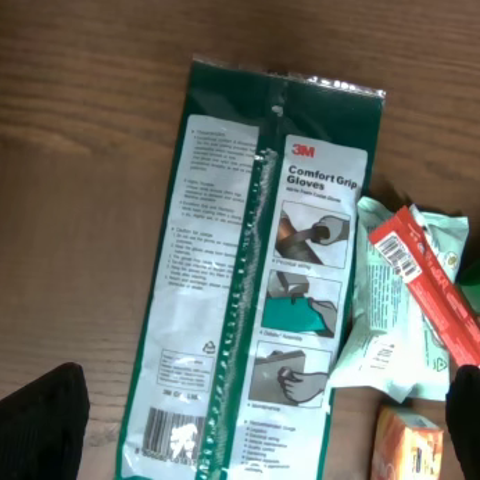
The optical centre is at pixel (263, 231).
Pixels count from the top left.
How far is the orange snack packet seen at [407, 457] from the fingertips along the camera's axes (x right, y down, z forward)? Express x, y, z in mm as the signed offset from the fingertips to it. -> (85, 100, 169)
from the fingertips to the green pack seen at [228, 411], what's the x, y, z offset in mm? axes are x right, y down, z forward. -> (-23, 83, 196)
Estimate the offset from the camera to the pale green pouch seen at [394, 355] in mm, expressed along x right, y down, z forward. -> (83, 80, 288)
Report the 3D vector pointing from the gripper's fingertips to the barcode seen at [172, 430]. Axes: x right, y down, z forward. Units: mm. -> (-58, 94, 192)
